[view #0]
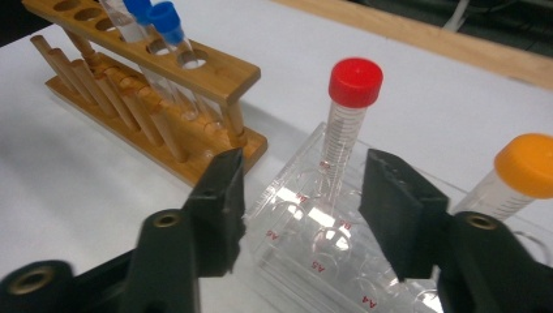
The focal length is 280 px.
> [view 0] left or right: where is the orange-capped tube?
right
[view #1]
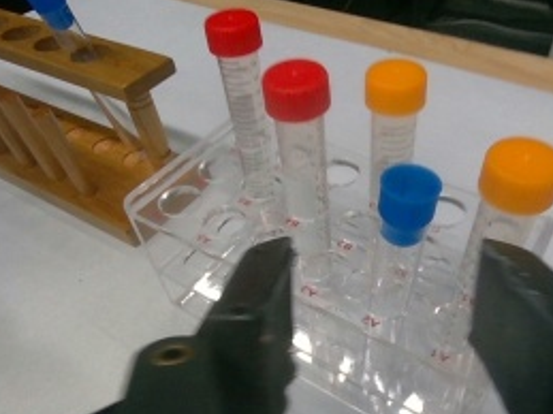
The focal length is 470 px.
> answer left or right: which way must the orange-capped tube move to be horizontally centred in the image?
left
